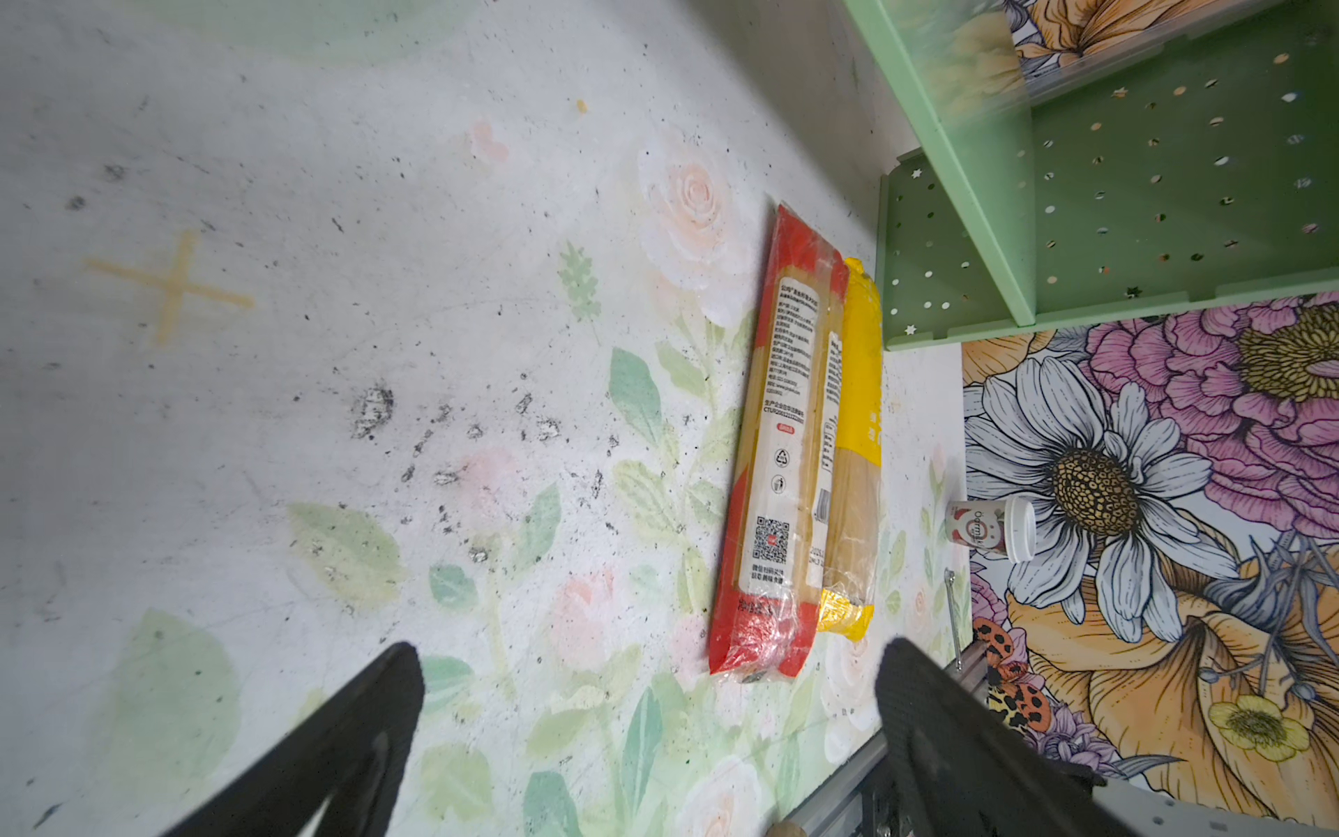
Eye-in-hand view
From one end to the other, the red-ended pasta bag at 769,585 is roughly 27.3 cm.
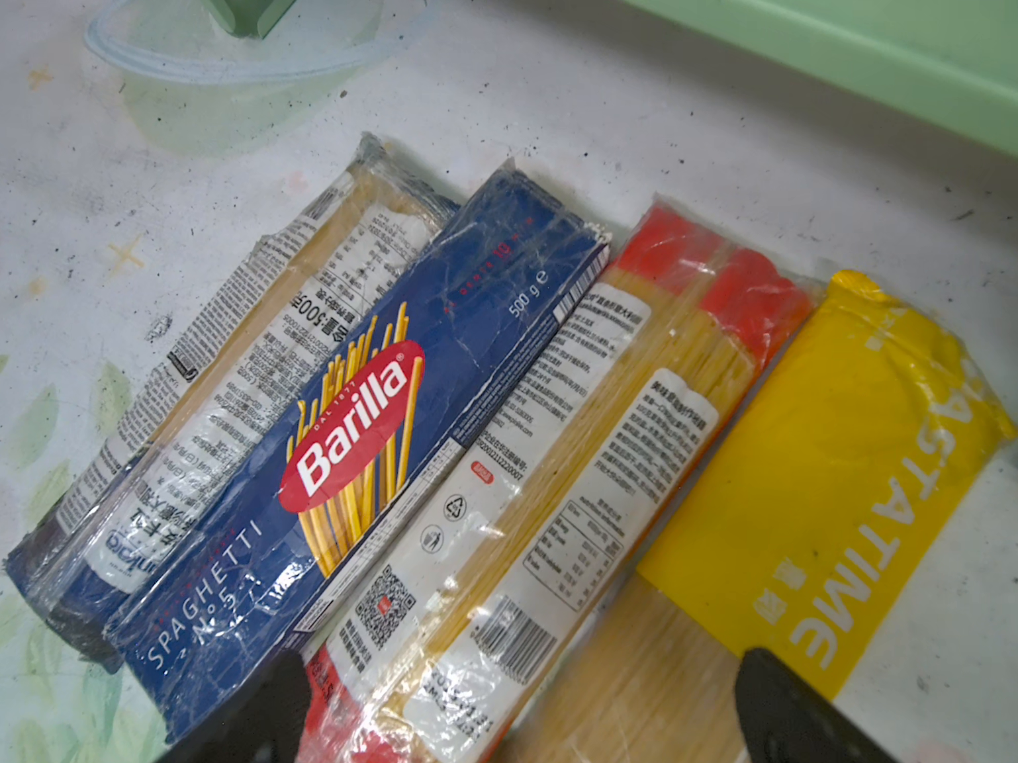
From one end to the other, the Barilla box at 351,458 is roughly 26.0 cm.
